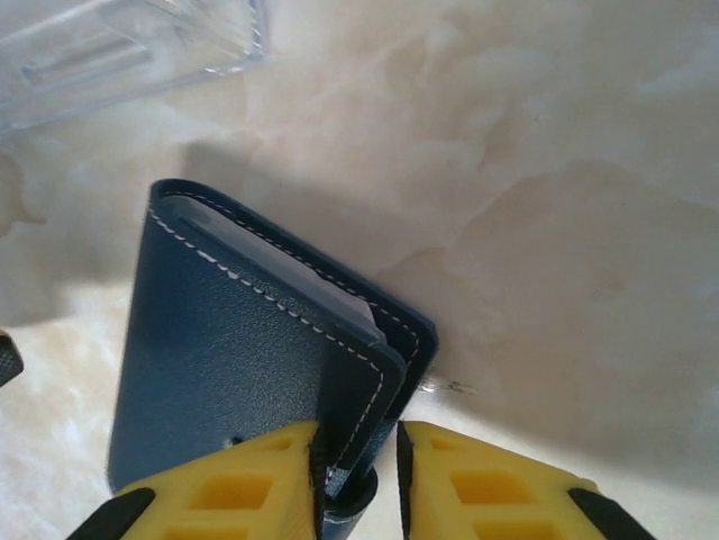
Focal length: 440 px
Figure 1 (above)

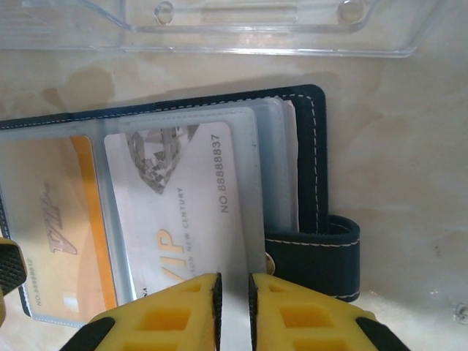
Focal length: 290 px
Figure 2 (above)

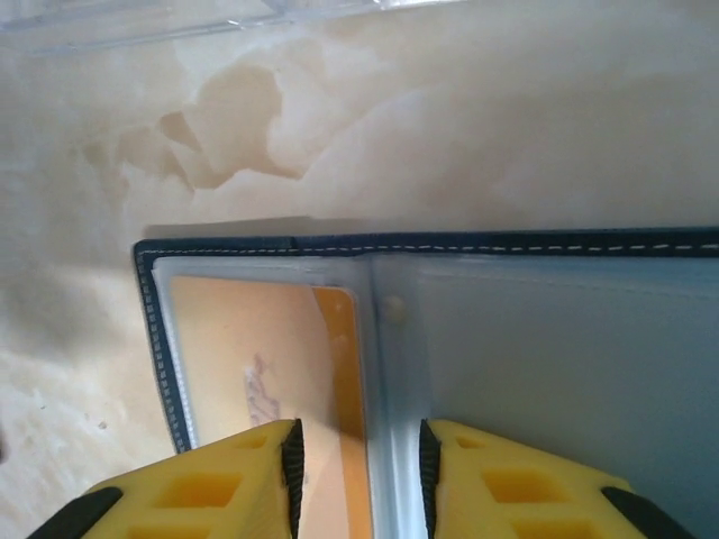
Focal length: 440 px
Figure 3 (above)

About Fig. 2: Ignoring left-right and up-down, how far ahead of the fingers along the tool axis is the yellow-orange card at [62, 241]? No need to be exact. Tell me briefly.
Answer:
About 33 mm.
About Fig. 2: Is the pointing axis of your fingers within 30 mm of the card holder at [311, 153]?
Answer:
No.
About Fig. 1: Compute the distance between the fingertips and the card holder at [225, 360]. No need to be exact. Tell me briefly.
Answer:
About 35 mm straight-line.
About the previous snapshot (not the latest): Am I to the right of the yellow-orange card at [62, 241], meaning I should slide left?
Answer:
Yes.
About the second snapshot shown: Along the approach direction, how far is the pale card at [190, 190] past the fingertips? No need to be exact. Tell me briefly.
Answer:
It's 15 mm.
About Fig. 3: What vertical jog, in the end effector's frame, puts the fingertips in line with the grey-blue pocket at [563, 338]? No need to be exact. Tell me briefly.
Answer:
Moving 31 mm up aligns it.
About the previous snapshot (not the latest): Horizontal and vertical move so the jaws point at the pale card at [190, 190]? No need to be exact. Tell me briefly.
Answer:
Just 15 mm left and 28 mm up.
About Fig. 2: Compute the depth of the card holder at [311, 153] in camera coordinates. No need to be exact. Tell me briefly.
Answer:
Estimated at 86 mm.
